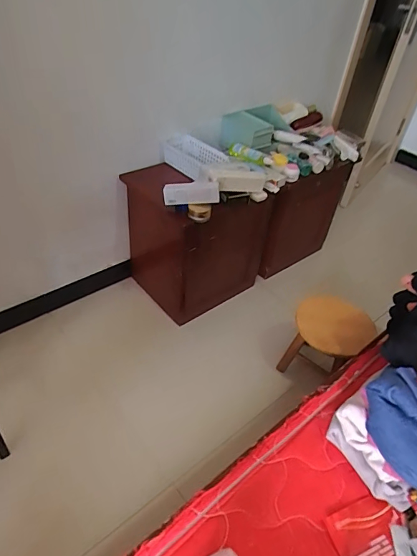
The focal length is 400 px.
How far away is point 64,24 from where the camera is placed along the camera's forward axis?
0.458 m

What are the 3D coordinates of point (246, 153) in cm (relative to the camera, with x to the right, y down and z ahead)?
(12.5, -41.5, 134.7)

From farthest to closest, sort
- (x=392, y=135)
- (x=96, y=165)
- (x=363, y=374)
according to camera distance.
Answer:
1. (x=392, y=135)
2. (x=96, y=165)
3. (x=363, y=374)

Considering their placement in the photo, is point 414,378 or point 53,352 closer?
point 414,378

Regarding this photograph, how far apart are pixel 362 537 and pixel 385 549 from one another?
3.8cm

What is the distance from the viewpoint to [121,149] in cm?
116.8

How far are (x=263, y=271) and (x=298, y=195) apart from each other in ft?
1.184

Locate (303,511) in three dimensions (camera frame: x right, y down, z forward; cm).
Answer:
(16.7, 41.2, 71.1)

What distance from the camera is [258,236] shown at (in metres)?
1.365

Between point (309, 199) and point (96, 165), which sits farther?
point (309, 199)

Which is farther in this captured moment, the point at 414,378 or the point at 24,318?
the point at 24,318

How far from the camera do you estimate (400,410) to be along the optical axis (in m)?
0.687

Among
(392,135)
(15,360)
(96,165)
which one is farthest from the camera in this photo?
(392,135)

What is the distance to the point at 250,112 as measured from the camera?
147.7 centimetres

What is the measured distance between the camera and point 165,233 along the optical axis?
1.349 meters

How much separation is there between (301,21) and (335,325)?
101.4 cm

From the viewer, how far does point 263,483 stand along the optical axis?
743mm

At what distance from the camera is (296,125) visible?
1.528 meters

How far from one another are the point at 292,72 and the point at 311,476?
1.415 meters

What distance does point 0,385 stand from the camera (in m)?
1.274

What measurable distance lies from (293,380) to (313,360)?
0.099 metres

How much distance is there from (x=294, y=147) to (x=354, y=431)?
1.041 metres

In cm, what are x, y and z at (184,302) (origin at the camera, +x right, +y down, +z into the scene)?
(-8.5, 8.5, 142.9)
